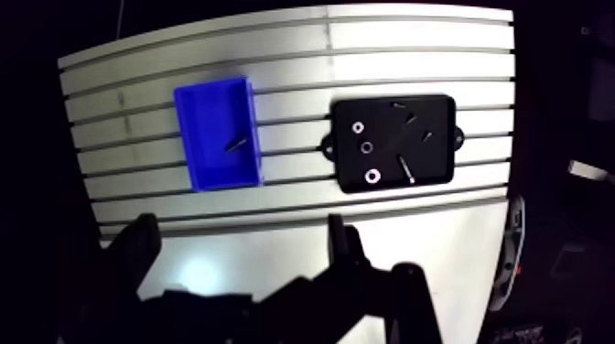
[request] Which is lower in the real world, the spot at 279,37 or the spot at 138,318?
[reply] The spot at 279,37
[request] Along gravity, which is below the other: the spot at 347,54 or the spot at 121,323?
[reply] The spot at 347,54
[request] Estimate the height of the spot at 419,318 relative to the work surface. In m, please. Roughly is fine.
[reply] Approx. 0.47 meters
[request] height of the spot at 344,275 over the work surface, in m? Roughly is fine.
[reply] Approx. 0.44 meters
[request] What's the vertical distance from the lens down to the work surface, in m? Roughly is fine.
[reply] Approx. 0.54 meters
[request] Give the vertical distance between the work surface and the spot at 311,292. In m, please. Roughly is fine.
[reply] Approx. 0.45 meters
